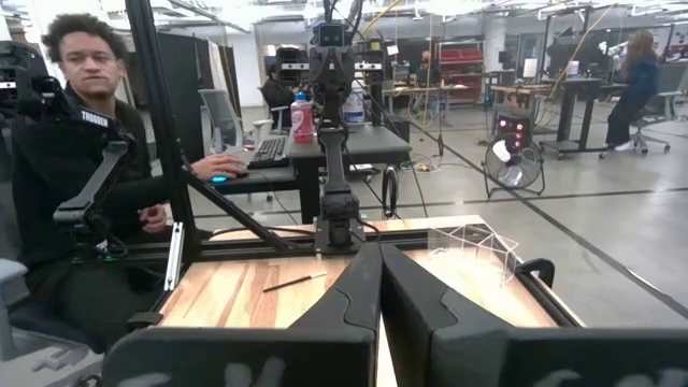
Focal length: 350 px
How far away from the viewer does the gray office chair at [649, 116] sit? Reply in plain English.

It's 4392 millimeters away.

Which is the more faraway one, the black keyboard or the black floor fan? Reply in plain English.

The black floor fan is farther.

